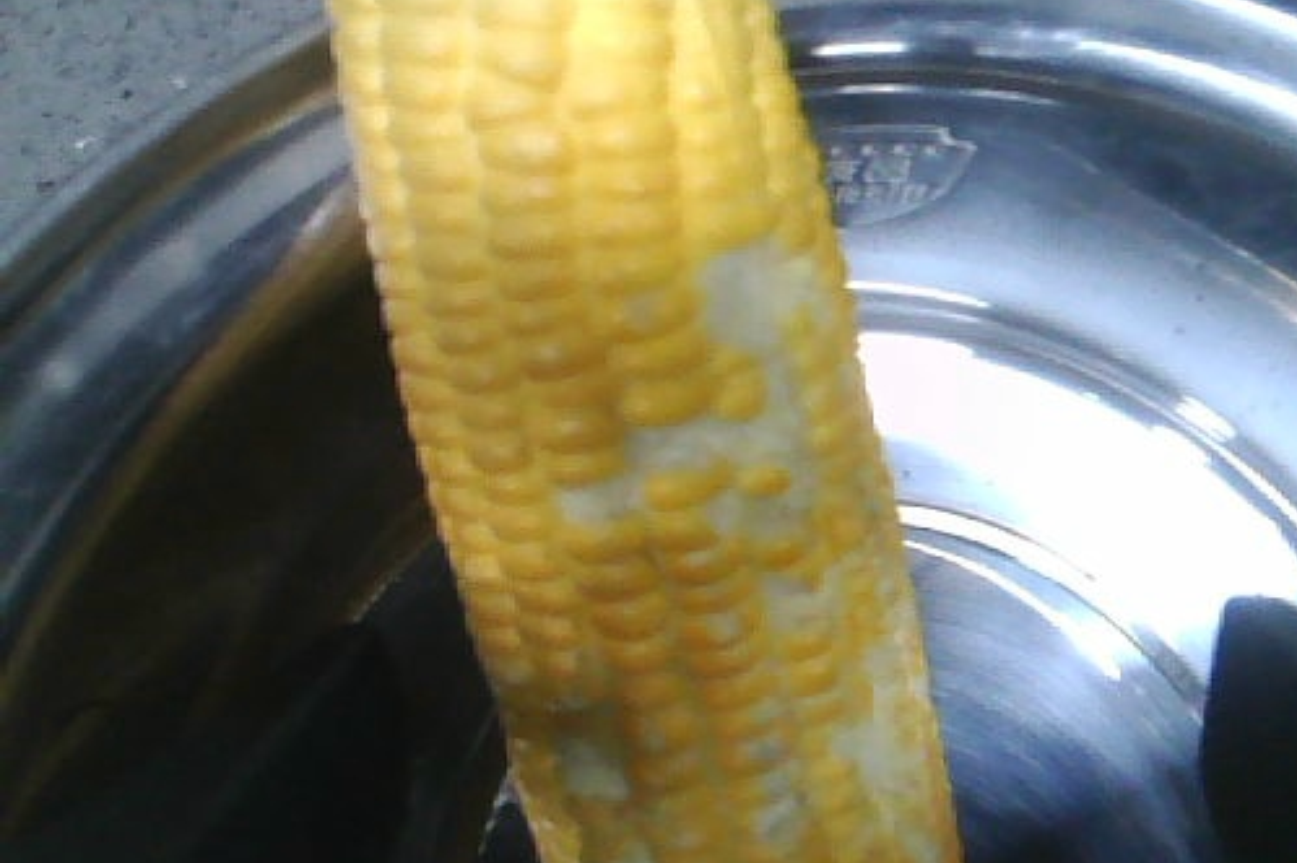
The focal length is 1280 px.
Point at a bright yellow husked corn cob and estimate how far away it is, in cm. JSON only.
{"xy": [609, 263], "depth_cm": 10.5}
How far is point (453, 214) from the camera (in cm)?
11.0
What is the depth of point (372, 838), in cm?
11.3
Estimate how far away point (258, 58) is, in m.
0.138
